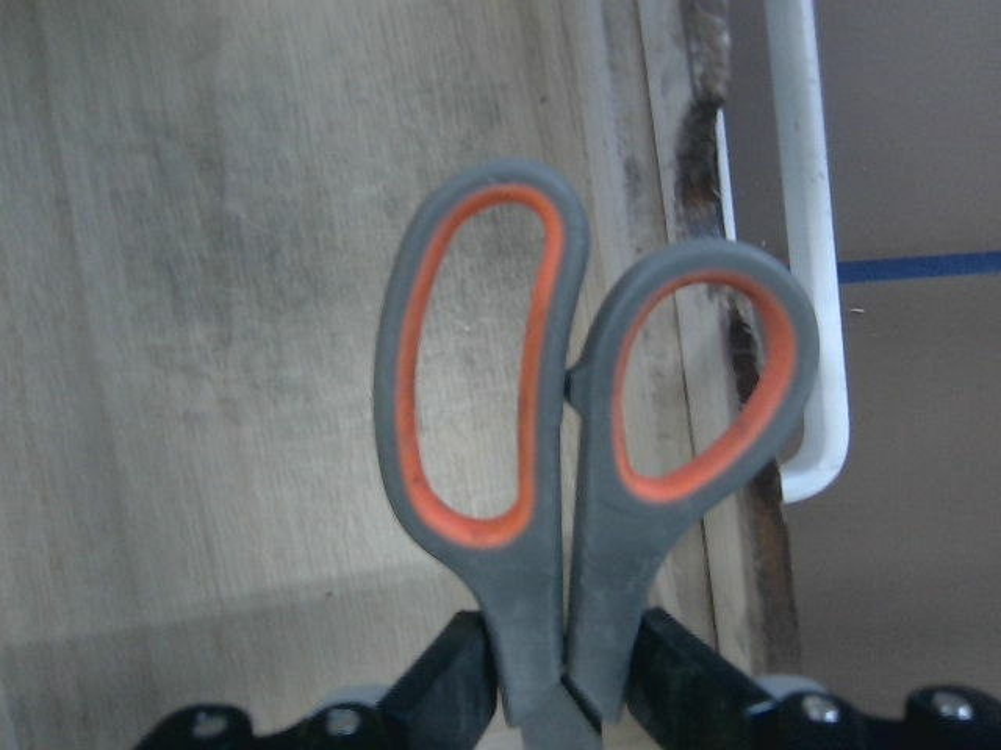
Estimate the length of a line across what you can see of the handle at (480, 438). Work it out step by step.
Physical span: about 3.6 cm
Opposite edges: (375, 432), (558, 444)
Span in the image = sqrt((558 - 375)^2 + (444 - 432)^2) = 183 px
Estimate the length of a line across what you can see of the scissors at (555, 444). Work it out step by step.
Physical span: about 7.1 cm
Opposite edges: (378, 337), (688, 526)
Span in the image = sqrt((688 - 378)^2 + (526 - 337)^2) = 363 px
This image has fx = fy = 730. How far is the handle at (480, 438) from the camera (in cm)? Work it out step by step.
Distance from the camera = focal length * physical span / span in the image = 730 * 3.6 / 183 = 14.4 cm
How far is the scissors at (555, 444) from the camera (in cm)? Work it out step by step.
Distance from the camera = focal length * physical span / span in the image = 730 * 7.1 / 363 = 14.3 cm
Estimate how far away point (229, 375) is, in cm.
22.3
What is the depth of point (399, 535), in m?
0.23
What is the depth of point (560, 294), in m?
0.14
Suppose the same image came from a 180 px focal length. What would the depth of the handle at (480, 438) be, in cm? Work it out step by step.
Distance from the camera = focal length * physical span / span in the image = 180 * 3.6 / 183 = 3.5 cm
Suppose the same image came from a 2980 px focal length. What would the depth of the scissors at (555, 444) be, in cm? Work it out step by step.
Distance from the camera = focal length * physical span / span in the image = 2980 * 7.1 / 363 = 58.3 cm
